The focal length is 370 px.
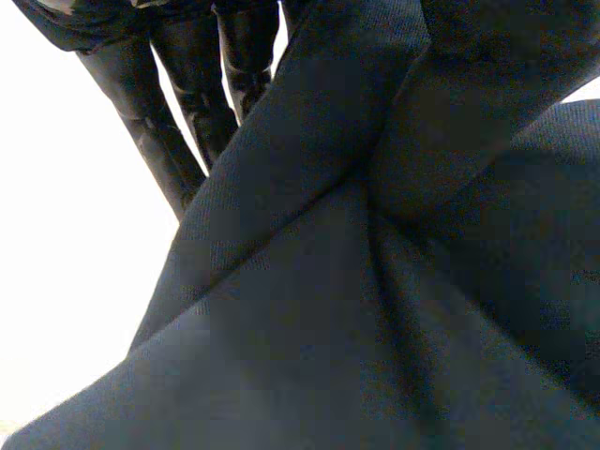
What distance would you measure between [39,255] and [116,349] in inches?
6.12

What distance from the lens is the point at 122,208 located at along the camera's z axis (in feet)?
1.61

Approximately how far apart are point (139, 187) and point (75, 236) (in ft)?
0.33

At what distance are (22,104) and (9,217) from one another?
0.14 meters

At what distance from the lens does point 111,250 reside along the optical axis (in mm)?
487

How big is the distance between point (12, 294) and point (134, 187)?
7.71 inches

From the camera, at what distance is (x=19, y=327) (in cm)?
45.5

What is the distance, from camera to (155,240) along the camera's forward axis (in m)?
0.51

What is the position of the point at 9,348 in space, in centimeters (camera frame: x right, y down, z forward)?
(-36.1, 14.9, 45.2)

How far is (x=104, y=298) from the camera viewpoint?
0.48m

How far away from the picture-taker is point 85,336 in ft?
1.57

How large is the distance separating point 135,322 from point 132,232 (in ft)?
0.41

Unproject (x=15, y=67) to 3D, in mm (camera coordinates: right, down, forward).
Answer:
(-351, -197, 449)

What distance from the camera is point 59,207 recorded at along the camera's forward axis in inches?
18.38

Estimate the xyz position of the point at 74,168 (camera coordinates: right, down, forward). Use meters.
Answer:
(-0.292, -0.077, 0.472)

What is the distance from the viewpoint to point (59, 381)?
1.543 ft

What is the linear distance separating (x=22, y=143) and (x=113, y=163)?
105 mm

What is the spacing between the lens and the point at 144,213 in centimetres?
50.0
